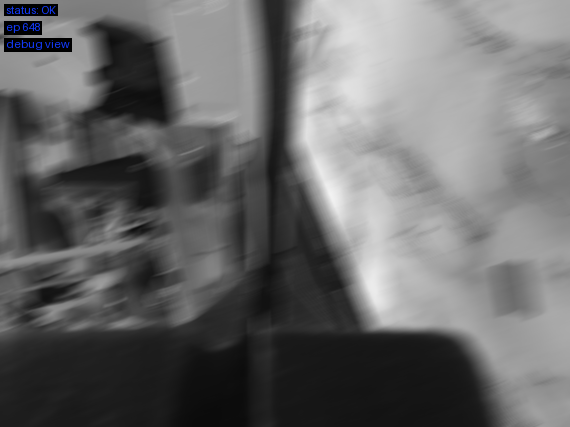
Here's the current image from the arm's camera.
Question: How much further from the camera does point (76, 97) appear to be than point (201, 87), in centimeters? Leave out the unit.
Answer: 21.7

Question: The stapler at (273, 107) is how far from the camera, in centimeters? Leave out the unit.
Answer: 8.9

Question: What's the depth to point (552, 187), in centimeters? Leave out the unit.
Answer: 15.6

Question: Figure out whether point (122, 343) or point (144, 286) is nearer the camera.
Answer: point (122, 343)

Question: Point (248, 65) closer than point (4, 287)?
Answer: yes

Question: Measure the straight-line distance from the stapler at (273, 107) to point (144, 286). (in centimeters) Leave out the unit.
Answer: 95.4

